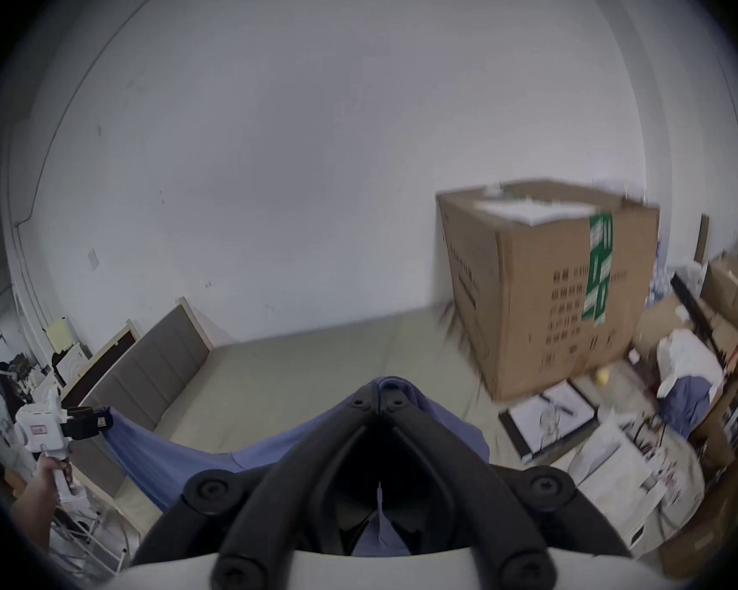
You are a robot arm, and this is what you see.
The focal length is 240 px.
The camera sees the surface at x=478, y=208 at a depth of 56 cm.
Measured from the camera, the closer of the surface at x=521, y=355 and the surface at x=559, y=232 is the surface at x=559, y=232.
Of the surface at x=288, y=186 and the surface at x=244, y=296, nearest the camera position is the surface at x=288, y=186.
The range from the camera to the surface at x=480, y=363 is 72 cm.
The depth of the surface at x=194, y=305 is 125 cm.
